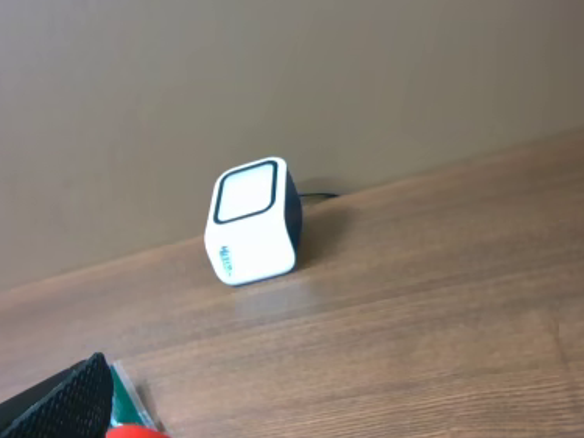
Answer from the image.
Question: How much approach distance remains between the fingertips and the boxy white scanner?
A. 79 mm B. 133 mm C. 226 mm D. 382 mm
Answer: D

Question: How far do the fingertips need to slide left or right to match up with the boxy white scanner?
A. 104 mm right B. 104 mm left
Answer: B

